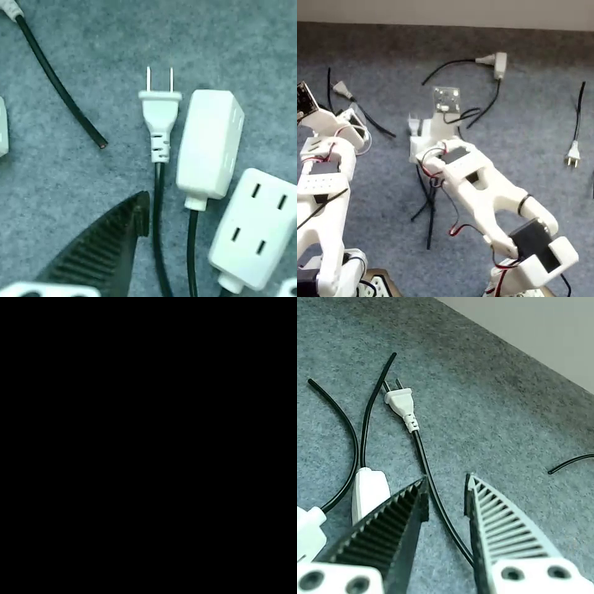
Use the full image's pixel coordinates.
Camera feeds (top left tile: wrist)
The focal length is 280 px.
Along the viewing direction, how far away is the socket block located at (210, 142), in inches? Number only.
5.1
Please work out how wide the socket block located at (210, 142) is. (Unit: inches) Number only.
1.1
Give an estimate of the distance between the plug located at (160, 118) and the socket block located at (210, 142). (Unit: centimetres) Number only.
3.6
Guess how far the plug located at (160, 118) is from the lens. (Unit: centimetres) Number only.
15.2
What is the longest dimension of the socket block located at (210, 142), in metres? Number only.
0.058
